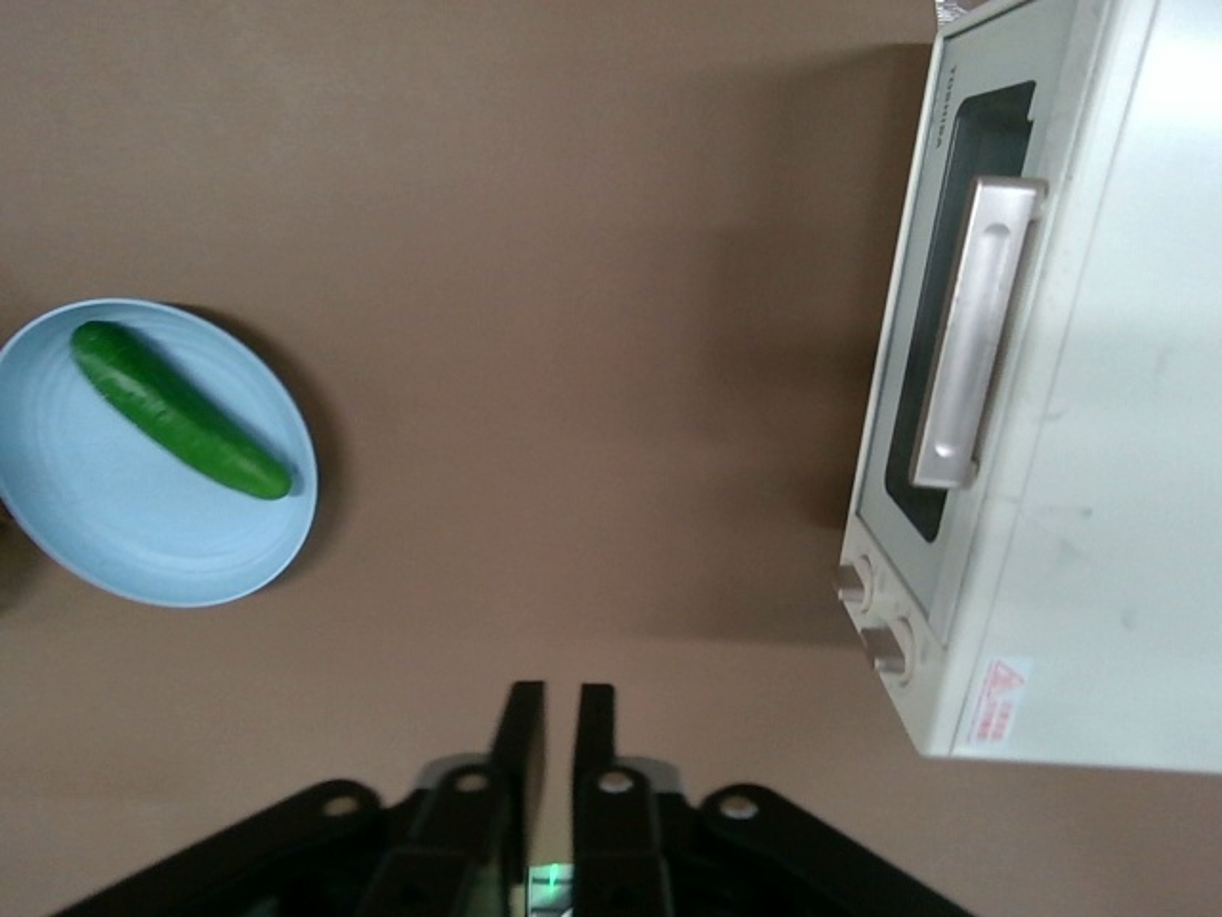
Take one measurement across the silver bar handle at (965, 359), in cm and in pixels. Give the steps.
Real size ~ 13.2 cm
Opposite edges: (933, 485), (1012, 178)
Size in the image = sqrt((1012 - 933)**2 + (485 - 178)**2) = 317 px
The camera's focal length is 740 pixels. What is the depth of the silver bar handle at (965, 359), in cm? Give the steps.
Distance = focal length * real size / size in the image = 740 * 13.2 / 317 = 30.8 cm
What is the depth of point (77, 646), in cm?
58.3
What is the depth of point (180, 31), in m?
0.434
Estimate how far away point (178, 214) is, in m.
0.469
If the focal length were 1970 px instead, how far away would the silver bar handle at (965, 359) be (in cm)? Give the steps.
Distance = focal length * real size / size in the image = 1970 * 13.2 / 317 = 82.0 cm
